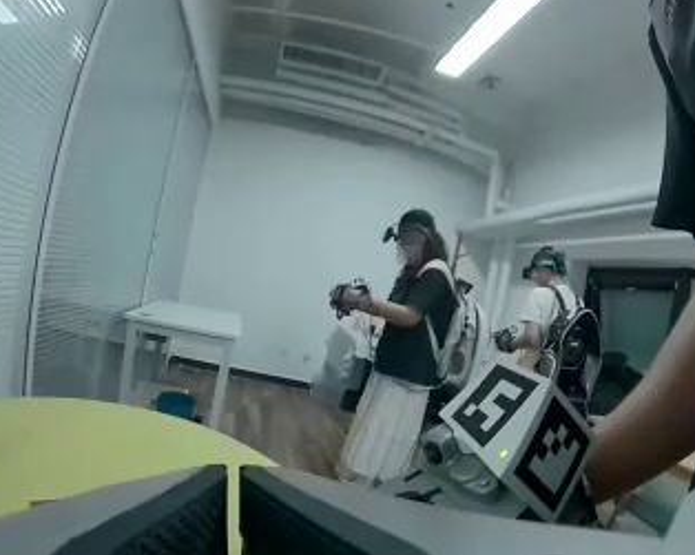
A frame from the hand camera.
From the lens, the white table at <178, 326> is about 1.482 metres away.
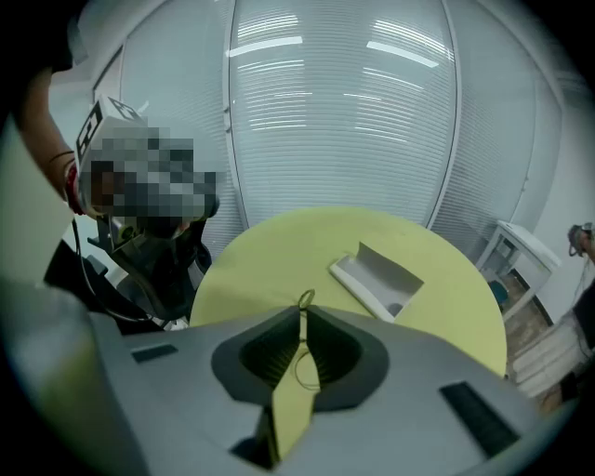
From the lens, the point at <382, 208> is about 0.685 metres away.
